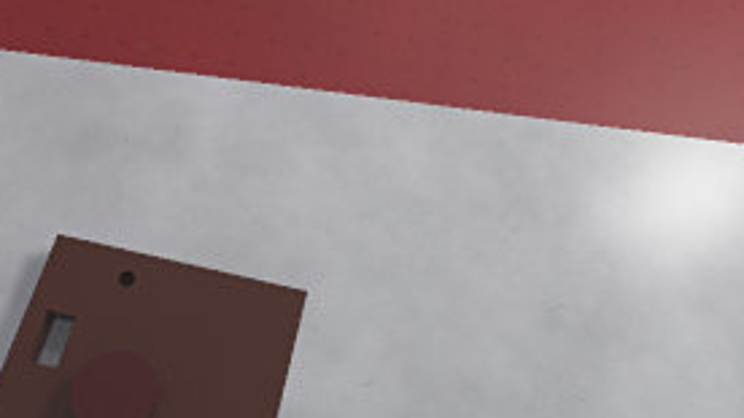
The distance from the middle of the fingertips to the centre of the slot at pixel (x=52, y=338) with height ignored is 112 mm.
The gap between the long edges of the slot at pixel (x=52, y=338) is 10 mm.
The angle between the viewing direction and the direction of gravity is 24°.
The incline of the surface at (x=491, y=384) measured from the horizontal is 0°.
